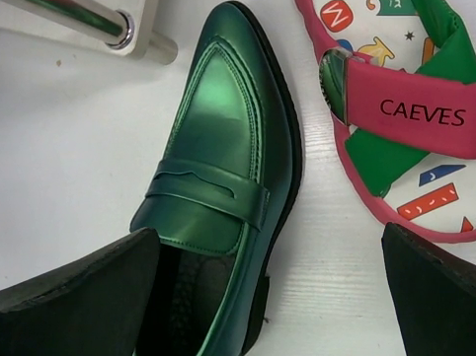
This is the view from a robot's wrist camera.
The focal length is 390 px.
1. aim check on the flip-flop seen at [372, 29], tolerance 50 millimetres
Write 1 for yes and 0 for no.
0
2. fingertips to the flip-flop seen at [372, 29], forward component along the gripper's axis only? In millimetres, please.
178 millimetres
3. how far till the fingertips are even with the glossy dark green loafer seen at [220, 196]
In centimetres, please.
9 centimetres
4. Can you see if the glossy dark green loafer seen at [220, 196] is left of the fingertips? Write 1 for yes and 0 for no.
1
